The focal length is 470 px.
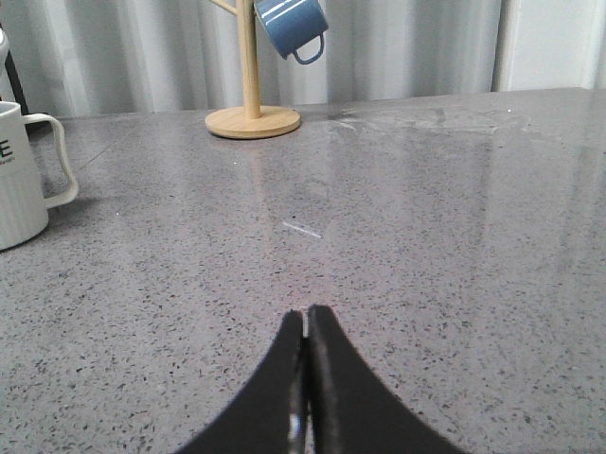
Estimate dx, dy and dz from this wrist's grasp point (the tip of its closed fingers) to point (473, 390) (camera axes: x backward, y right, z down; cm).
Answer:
(-9.3, 7.4, 4.6)

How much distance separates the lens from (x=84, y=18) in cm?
71.4

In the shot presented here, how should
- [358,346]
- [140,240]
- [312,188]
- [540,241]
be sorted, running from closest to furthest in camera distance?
[358,346]
[540,241]
[140,240]
[312,188]

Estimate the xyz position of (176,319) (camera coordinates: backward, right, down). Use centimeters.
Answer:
(-26.4, -7.0, 5.8)

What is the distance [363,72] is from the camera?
2.515ft

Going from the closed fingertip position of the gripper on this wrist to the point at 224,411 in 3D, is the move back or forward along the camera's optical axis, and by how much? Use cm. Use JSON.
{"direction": "back", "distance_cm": 4.4}

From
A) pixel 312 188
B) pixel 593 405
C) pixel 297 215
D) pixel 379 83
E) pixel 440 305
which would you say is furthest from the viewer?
pixel 379 83

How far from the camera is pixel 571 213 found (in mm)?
358

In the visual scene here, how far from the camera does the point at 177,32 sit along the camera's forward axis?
28.69 inches

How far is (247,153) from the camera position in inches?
20.90

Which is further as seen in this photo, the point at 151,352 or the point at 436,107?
the point at 436,107

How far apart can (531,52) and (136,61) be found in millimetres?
617

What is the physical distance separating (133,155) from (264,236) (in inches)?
10.71

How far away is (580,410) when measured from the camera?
0.644ft

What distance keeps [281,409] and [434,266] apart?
0.805 ft

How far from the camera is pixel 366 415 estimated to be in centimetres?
6.9

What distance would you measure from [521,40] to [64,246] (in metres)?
0.70

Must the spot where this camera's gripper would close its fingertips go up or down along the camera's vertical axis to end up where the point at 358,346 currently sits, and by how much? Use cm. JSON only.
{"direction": "down", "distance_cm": 3.4}

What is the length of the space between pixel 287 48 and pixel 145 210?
11.07 inches

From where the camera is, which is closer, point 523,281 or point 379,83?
point 523,281

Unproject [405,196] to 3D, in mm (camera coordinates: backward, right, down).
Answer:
(-403, 91, -17)

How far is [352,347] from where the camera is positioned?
0.296 ft

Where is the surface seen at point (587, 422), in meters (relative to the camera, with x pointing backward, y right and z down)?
(-0.191, 0.117, 0.084)

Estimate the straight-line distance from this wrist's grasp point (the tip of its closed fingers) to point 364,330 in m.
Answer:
0.14

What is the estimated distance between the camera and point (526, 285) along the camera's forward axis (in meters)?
0.28

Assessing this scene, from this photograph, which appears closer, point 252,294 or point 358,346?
point 358,346

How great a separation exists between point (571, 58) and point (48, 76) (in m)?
0.83
